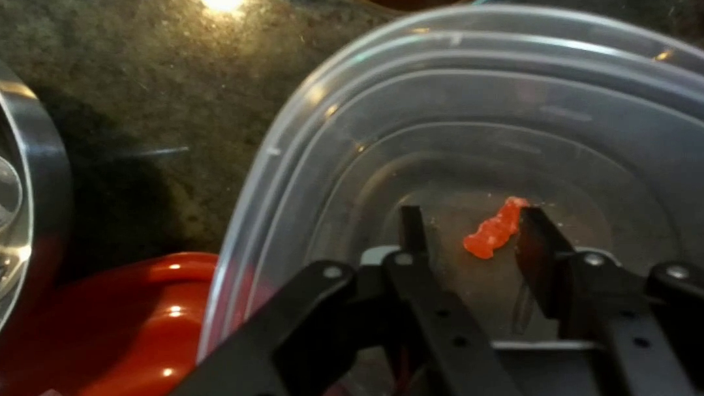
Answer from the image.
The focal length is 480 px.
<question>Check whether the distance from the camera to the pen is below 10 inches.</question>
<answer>I can't find the pen in this picture.</answer>
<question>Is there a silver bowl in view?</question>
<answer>yes</answer>
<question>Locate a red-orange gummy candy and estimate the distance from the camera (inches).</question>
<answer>495,231, 7.2 inches</answer>
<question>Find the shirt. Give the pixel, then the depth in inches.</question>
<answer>I can't find the shirt in this picture.</answer>
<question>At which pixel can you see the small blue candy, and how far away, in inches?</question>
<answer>I can't answer that: there isn't a small blue candy in the photo.</answer>
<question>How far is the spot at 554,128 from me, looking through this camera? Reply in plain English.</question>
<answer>Close to 5.6 inches.</answer>
